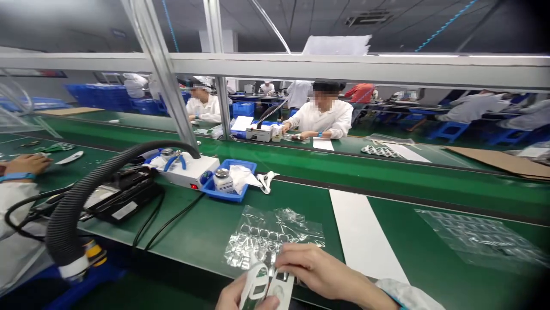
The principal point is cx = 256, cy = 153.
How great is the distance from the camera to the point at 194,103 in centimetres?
128.2

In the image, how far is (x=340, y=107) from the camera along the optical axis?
0.978 m

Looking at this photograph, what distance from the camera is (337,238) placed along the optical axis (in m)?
0.352

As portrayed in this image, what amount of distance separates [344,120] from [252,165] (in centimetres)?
83.9

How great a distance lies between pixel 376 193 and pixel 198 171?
2.104 ft

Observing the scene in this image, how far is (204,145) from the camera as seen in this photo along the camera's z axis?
136.3 centimetres

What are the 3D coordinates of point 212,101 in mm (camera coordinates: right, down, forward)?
(-410, -637, 1237)

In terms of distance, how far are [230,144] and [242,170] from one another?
44.3 cm

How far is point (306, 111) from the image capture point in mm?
1089

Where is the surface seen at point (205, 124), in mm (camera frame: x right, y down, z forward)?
(-465, -340, 1219)

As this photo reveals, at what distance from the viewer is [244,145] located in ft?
2.988

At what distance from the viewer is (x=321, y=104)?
94.8 centimetres

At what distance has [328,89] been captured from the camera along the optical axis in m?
0.827

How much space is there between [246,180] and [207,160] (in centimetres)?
16.9

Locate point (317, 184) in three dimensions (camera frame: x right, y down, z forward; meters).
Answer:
(0.242, 0.163, 0.531)

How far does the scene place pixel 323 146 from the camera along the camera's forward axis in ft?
2.867
